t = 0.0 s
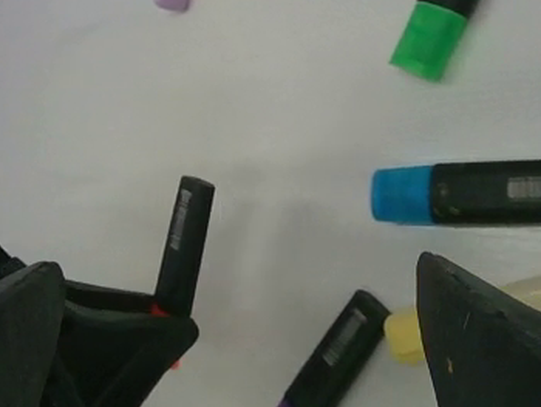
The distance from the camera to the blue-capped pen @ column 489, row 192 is 255 mm.
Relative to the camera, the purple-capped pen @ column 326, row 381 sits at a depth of 308 mm.
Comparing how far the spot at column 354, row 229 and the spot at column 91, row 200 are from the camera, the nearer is the spot at column 354, row 229.
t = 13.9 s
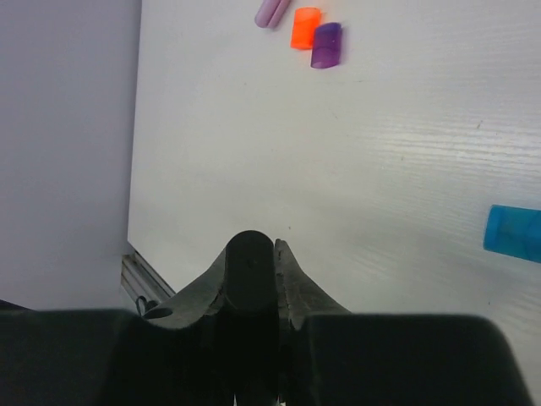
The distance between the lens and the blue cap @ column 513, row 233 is 169 mm.
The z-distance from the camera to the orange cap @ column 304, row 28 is 290 mm.
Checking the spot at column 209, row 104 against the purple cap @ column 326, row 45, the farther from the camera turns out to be the spot at column 209, row 104.
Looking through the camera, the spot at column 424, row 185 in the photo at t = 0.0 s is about 274 mm away.
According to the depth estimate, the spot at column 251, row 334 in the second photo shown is 94 mm from the camera.
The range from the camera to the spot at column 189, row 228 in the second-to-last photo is 321 mm.
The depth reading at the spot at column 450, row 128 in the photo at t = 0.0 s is 286 mm.
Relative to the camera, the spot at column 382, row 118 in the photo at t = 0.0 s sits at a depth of 314 mm.
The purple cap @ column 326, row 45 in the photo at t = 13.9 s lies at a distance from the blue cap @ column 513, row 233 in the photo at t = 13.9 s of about 192 mm.
